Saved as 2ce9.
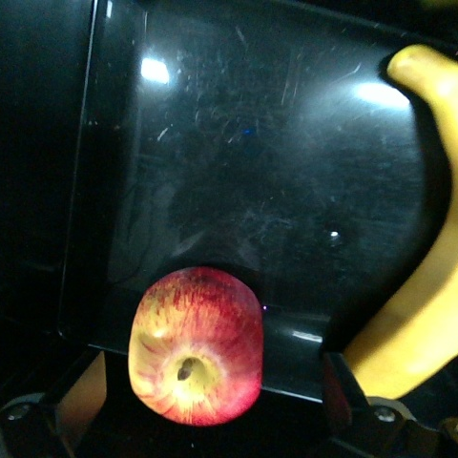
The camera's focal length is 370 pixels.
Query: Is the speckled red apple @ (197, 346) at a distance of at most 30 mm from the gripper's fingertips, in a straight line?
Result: Yes.
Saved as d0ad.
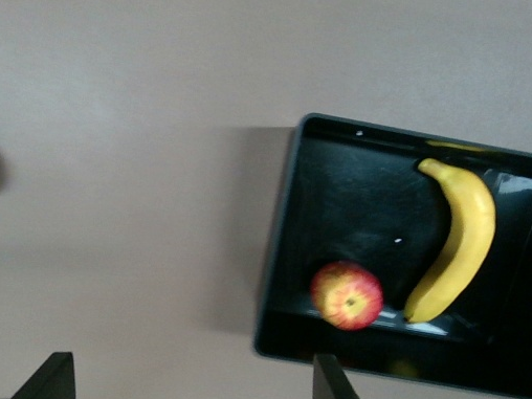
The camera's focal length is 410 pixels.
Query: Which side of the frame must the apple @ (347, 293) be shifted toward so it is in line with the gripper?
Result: Left.
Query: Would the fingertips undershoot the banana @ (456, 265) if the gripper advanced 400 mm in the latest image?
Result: No.
